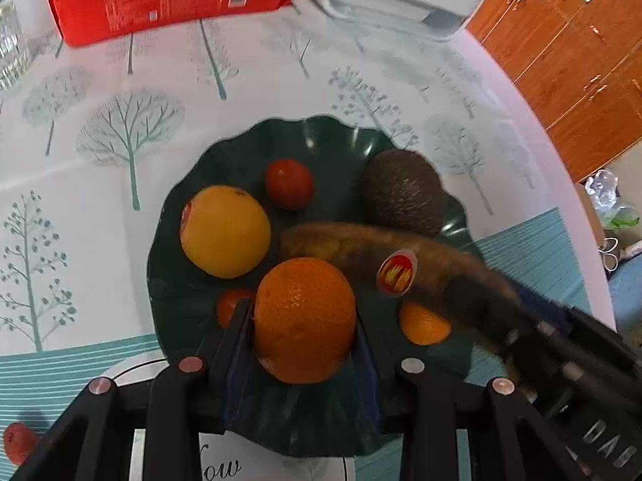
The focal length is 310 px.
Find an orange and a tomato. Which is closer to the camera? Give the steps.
Orange: at (304, 318), depth ≈ 9.5 cm
Tomato: at (289, 183), depth ≈ 20.3 cm
Comparison: 9.5 < 20.3
Closer: orange
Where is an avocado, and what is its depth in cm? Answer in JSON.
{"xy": [404, 190], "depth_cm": 19.2}
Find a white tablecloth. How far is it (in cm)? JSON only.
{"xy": [62, 170], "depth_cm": 19.8}
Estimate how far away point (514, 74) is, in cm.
133.0
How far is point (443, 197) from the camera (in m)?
0.204
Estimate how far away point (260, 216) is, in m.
0.170
